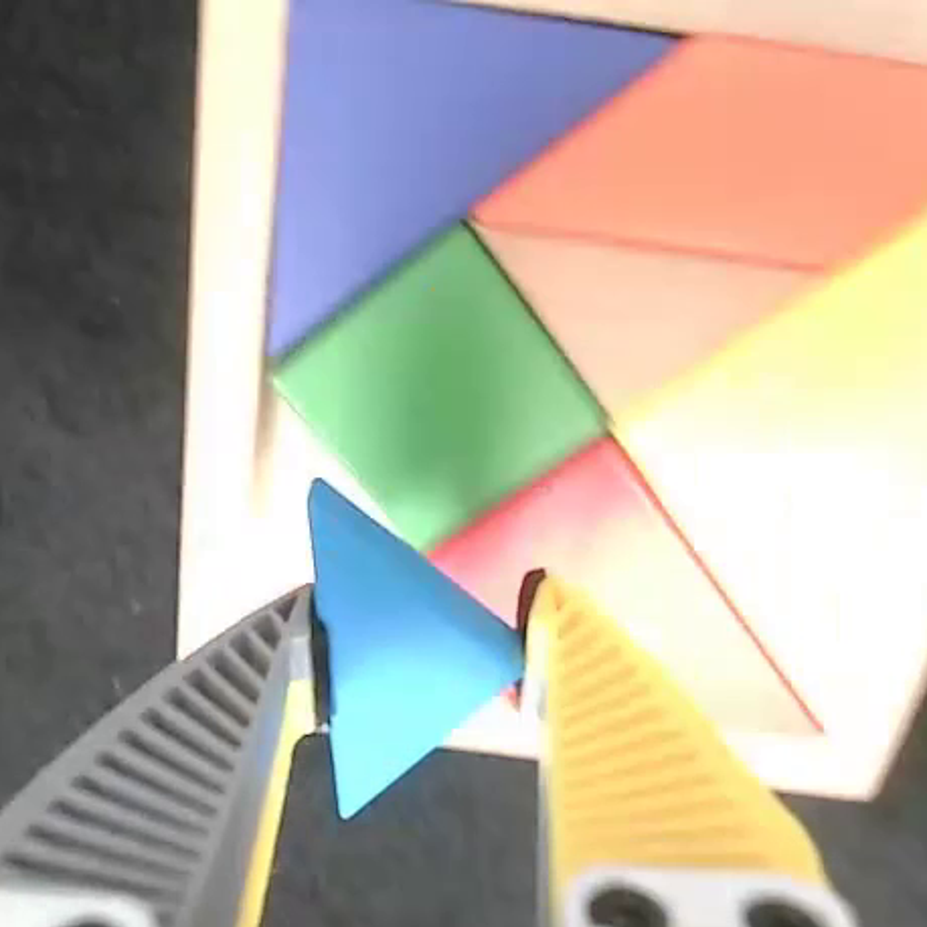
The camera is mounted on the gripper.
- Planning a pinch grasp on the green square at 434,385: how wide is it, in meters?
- 0.038 m.
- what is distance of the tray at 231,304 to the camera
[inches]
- 5.5 in.
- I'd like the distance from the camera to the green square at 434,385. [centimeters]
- 14.2 cm.
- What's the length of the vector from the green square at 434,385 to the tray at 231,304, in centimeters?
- 3.3 cm.
